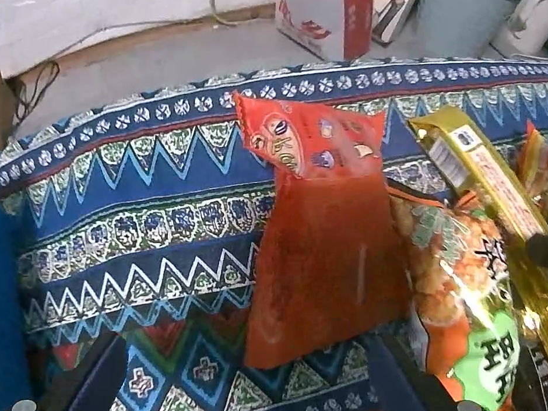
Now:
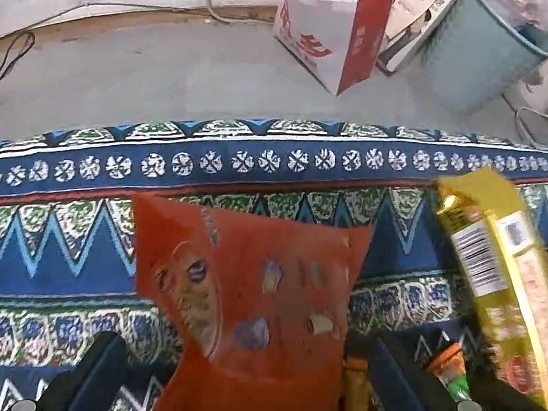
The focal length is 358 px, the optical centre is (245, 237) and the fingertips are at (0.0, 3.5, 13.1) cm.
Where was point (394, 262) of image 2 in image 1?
[410, 147]
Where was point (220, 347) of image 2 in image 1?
[304, 167]
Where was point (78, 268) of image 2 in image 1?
[184, 174]
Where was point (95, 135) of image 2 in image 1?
[180, 87]
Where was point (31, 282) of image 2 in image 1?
[148, 189]
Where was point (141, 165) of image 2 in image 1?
[219, 101]
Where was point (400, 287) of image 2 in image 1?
[419, 165]
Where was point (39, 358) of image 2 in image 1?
[161, 241]
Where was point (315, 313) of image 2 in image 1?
[359, 144]
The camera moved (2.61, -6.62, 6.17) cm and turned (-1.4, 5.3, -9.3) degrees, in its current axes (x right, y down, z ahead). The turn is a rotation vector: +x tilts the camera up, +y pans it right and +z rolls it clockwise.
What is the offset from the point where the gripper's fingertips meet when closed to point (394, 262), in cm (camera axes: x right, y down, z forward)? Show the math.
Match in image 1: (410, 147)
Lens distortion: too large to triangulate
Depth ~ 18.0 cm
Right of the camera ~ 8.0 cm
Down from the camera ~ 1.3 cm
Offset = (right, down, depth) - fingertips = (8.0, 1.3, 18.0) - (0.0, 3.5, 13.1) = (8.0, -2.2, 4.9) cm
Is that point where the fingertips would close? no
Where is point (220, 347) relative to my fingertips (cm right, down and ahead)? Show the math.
Match in image 1: (304, 167)
Lens distortion: small
With the camera's turn undone = (304, 167) rotated by (1.4, -5.3, 9.3) degrees = (282, 167)
Parallax in y = 167 - 347 = -180 px
Pixels from centre = 167 - 237 = -70 px
Depth = (focal length * move down - pixels from centre * move ahead) / parallax = (358 * (-6.62) - (-70) * 6.17) / (-180) = (-2369.96 - (-431.9)) / (-180) = -1938.06 / (-180) = 10.8 cm
Right of the camera = (x - centre x) * depth / focal length = (220 - 245) * 10.8 / 358 = -0.8 cm
Down from the camera = (y - centre y) * depth / focal length = (347 - 237) * 10.8 / 358 = 3.3 cm
Offset = (right, down, depth) - fingertips = (-0.8, 3.3, 10.8) - (0.0, 3.5, 13.1) = (-0.8, -0.2, -2.3) cm
Is that point where the fingertips would close? yes
